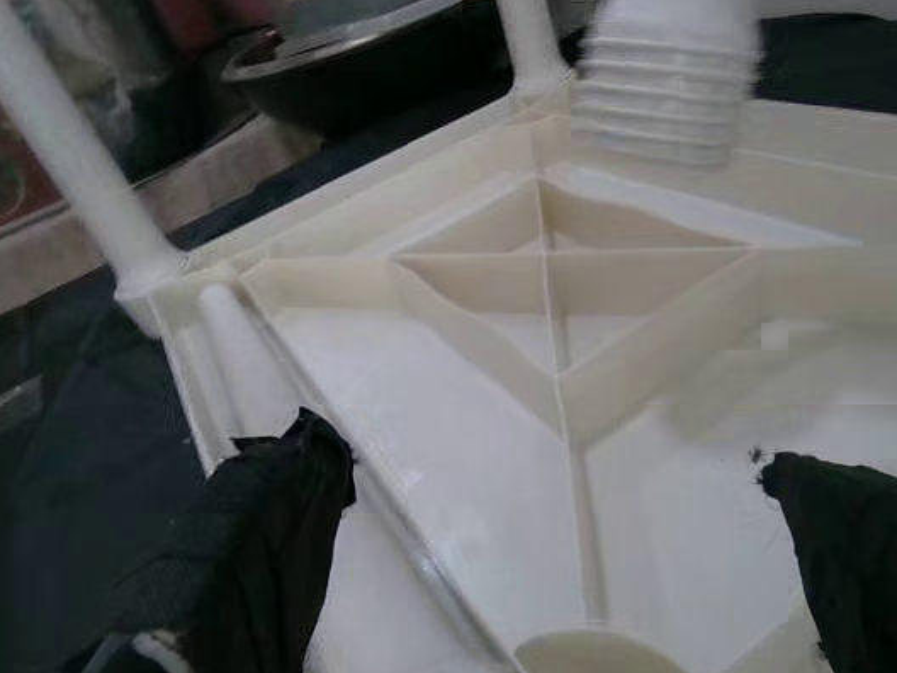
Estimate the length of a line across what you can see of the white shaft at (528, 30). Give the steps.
Actual span ≈ 3.6 cm
Edge pixels: (506, 35), (553, 26)
Span in the image = √((553 − 506)² + (35 − 26)²) = 48 px
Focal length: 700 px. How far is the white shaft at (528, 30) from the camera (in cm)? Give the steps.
Depth = focal length × actual span ÷ span in the image = 700 × 3.6 ÷ 48 = 52.5 cm
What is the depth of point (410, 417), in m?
0.291
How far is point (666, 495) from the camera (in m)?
0.224
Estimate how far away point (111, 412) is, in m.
0.386
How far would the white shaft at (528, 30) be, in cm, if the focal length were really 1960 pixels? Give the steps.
Depth = focal length × actual span ÷ span in the image = 1960 × 3.6 ÷ 48 = 147.0 cm
